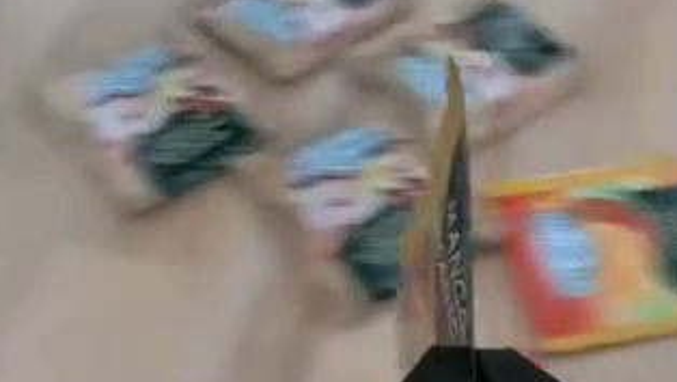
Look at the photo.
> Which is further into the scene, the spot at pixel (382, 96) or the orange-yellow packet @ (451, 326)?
the spot at pixel (382, 96)
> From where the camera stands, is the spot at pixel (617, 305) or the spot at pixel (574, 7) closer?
the spot at pixel (617, 305)
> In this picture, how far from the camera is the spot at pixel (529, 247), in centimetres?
~22.4 centimetres
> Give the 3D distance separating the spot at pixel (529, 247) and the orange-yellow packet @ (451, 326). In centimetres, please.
~12.3 centimetres
